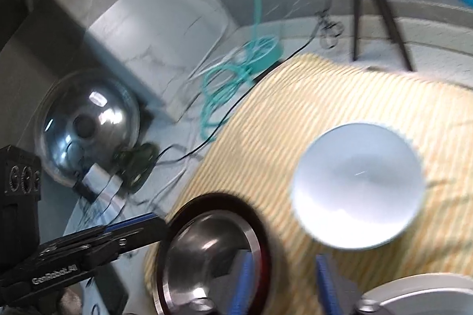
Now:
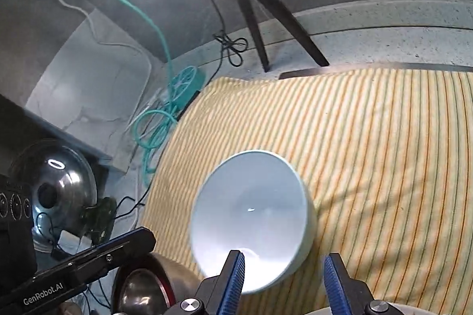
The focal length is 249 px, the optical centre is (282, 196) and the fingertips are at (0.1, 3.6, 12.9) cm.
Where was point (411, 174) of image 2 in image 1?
out of view
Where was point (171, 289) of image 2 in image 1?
[267, 233]
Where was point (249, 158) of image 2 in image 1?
[364, 129]
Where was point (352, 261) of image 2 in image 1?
[434, 240]
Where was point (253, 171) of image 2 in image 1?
[366, 141]
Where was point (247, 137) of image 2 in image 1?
[340, 114]
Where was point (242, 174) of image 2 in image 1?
[355, 142]
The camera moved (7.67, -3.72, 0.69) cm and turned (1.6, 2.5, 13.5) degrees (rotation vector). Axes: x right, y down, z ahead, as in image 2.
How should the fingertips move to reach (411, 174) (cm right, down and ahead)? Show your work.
Same point in image 1: out of view, so can't triangulate
Estimated depth: about 18.3 cm
Right of the camera: about 10.5 cm
Down from the camera: about -1.8 cm
From the fingertips = (right, down, depth) - fingertips = (10.5, -1.8, 18.3) - (0.1, 3.6, 12.9) = (10.4, -5.4, 5.4) cm
Between the fingers? no
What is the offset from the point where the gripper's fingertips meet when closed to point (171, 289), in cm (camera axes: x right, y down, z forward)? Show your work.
Same point in image 1: (267, 233)
Lens distortion: too large to triangulate
Estimated depth: about 17.5 cm
Right of the camera: about -8.9 cm
Down from the camera: about 7.4 cm
From the fingertips = (right, down, depth) - fingertips = (-8.9, 7.4, 17.5) - (0.1, 3.6, 12.9) = (-9.0, 3.8, 4.6) cm
Between the fingers? no
